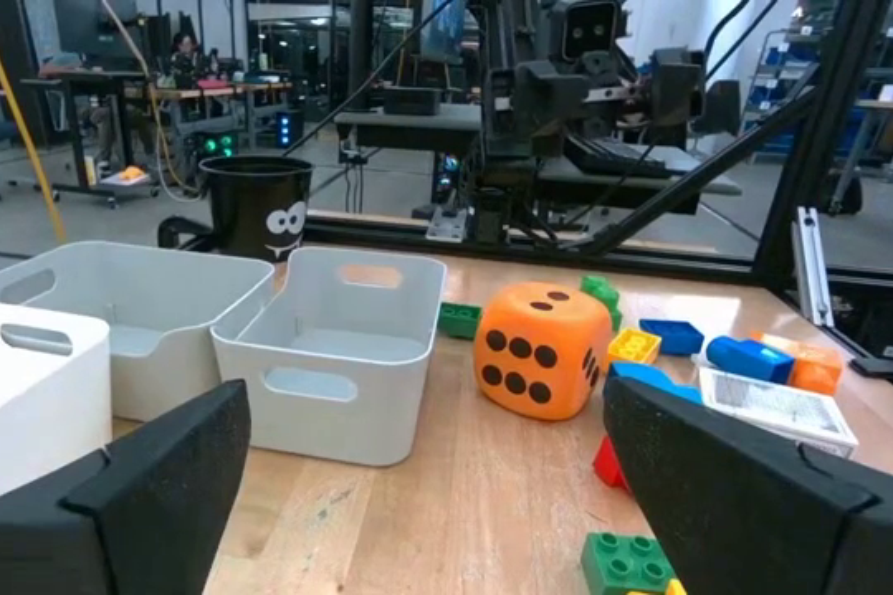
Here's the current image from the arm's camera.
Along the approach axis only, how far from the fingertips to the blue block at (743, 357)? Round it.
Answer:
0.31 metres
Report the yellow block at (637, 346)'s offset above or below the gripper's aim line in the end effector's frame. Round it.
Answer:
down: 0.13 metres
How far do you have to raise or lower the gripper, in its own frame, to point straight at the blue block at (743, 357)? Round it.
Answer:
down: 0.14 metres
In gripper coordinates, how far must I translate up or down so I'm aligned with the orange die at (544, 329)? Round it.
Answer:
down: 0.09 metres
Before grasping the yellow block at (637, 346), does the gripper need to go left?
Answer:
no
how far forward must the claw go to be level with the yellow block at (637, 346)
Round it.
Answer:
0.31 metres
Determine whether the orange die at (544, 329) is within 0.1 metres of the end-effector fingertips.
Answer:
no
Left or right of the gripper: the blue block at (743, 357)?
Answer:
right
